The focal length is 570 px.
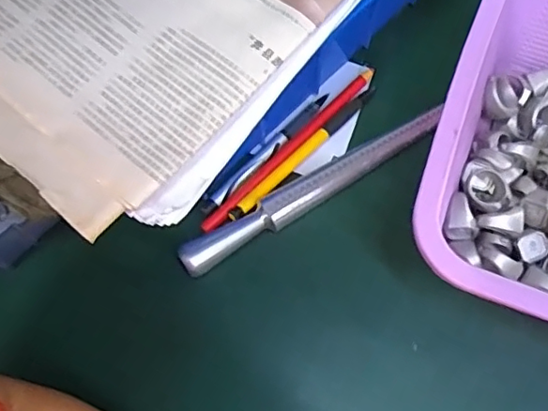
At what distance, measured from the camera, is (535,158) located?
1.219 feet

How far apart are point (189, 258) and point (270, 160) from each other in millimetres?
89

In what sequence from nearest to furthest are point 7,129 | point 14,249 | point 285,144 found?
1. point 7,129
2. point 14,249
3. point 285,144

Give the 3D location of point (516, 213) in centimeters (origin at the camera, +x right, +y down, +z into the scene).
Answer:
(14.7, 0.5, 33.8)

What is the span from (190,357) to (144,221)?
0.366ft

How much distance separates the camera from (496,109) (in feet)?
1.245

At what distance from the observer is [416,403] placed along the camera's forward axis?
347 mm

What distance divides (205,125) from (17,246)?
0.147m

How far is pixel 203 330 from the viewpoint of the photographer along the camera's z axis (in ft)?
1.197

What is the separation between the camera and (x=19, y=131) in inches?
11.50

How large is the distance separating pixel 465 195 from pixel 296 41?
0.142 metres

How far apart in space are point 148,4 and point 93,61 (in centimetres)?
4.5

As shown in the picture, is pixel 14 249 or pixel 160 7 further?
pixel 14 249

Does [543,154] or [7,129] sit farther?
[543,154]

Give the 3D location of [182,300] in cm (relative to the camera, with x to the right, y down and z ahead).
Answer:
(-5.8, 6.1, 36.5)

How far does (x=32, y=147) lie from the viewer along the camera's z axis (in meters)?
0.290

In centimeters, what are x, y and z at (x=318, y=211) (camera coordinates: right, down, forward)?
(3.0, 0.4, 37.8)

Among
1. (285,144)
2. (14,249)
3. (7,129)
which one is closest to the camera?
(7,129)

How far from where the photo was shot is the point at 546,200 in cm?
34.6

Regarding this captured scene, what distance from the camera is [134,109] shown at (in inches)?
11.77

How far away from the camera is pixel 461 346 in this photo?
358 millimetres

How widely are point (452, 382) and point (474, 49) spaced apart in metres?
0.205
